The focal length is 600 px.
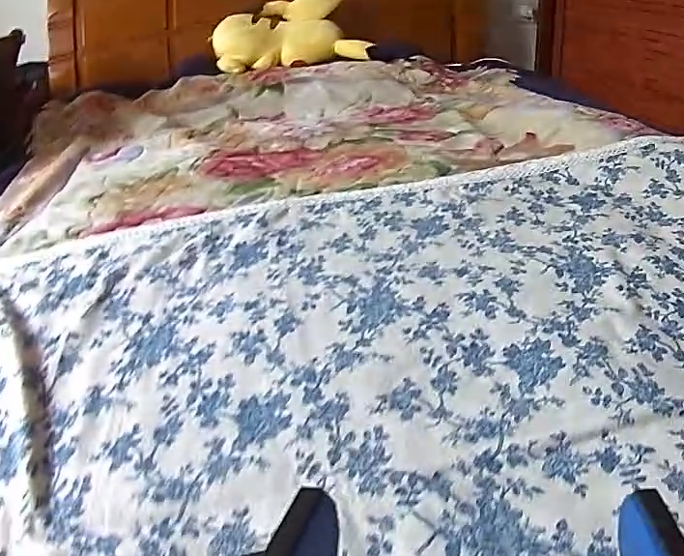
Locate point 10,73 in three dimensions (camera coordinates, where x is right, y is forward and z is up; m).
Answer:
(-0.938, 1.380, 0.570)

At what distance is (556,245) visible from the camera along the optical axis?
0.672 metres

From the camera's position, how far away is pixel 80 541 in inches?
13.64

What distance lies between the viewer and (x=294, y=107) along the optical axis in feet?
4.913

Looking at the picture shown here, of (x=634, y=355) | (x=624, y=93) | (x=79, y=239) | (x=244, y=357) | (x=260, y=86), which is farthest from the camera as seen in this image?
(x=260, y=86)

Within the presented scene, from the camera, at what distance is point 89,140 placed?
4.487 ft

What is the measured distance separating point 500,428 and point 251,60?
59.18 inches

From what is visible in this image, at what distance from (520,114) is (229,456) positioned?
965 millimetres

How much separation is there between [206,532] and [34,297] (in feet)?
1.520

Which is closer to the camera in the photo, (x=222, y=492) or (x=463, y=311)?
(x=222, y=492)

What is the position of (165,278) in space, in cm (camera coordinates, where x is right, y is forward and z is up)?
(-21.2, 68.8, 0.4)

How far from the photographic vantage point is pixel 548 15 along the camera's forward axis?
64.41 inches

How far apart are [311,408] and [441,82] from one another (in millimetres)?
1343

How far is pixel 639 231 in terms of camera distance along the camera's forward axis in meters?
0.675

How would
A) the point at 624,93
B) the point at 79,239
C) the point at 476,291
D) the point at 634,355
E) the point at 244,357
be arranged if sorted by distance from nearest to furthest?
the point at 634,355, the point at 244,357, the point at 476,291, the point at 79,239, the point at 624,93

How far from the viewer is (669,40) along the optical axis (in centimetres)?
113.4

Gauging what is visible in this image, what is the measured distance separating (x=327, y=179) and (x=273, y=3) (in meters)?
1.060

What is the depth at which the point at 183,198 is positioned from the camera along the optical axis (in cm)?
94.2

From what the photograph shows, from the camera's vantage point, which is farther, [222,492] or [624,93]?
[624,93]

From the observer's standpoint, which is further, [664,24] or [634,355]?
[664,24]

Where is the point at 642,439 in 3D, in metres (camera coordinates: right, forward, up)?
(0.214, 0.376, -0.115)

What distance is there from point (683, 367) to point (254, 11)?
1.744m

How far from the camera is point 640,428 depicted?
388 mm
